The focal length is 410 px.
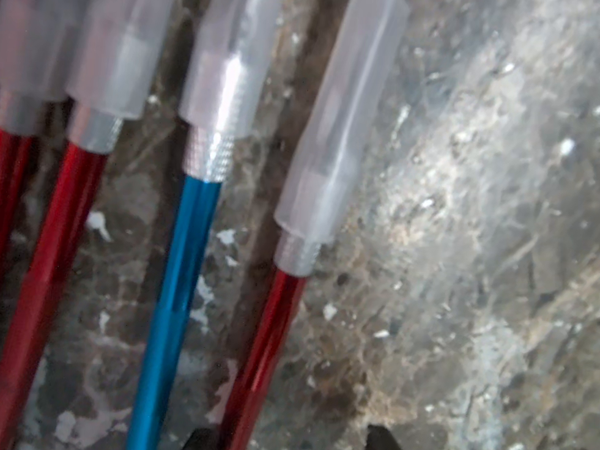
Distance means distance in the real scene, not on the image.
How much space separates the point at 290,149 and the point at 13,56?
4.9 centimetres

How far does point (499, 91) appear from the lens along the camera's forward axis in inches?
3.12

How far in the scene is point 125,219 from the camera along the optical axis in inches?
3.32

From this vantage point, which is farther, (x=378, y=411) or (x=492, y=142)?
(x=378, y=411)

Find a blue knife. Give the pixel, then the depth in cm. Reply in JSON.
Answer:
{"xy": [169, 317], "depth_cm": 8.4}

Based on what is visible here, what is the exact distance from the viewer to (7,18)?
0.065m

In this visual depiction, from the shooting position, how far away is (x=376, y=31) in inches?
2.82

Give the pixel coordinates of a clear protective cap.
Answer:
(342, 115)

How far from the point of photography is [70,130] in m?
0.071

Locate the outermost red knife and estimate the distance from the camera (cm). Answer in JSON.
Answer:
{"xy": [265, 342], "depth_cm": 9.1}

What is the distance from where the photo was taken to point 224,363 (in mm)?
98

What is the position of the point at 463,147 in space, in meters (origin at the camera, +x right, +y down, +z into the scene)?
(0.032, -0.015, 0.083)

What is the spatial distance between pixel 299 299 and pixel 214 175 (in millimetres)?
31

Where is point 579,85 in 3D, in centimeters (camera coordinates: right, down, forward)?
(5.3, -2.5, 7.9)

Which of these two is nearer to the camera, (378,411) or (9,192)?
(9,192)

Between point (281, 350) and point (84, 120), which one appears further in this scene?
point (281, 350)

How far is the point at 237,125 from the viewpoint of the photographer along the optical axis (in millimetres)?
72

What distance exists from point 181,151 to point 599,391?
0.376ft

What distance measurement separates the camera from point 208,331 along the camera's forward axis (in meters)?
0.095

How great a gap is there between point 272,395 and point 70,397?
4.9 centimetres
